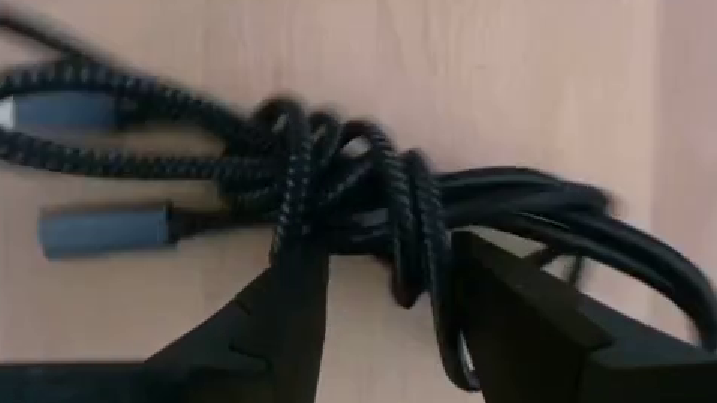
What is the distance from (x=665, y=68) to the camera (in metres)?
0.155

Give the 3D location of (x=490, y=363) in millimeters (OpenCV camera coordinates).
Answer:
(23, 29, 88)

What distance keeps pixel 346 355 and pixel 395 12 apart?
9.6 centimetres

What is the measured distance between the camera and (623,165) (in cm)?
15.4

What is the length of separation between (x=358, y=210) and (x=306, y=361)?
0.033 meters

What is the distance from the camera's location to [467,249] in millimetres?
99

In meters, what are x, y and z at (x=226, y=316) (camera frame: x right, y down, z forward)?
(-0.019, 0.016, 0.070)

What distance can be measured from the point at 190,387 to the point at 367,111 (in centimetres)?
10.4

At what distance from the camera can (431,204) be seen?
0.098 m

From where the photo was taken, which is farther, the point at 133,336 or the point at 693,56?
the point at 693,56

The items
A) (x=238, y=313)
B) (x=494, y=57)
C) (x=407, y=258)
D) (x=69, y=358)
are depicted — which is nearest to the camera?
(x=238, y=313)

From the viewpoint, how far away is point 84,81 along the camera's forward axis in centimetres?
10.0

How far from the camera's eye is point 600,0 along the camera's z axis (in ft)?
0.485

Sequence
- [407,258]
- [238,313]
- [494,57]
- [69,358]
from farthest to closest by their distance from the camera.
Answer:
[494,57] → [69,358] → [407,258] → [238,313]

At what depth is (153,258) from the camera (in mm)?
122

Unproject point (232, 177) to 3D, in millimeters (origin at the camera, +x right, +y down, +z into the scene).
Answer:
(-28, -5, 107)

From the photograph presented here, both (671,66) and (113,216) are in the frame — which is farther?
(671,66)

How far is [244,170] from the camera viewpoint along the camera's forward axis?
0.349 feet

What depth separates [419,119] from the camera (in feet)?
0.450

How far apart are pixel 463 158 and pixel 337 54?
46 mm

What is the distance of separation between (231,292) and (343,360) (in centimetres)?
3.7

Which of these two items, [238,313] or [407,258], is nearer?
[238,313]

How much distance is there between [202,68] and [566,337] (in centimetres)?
10.3
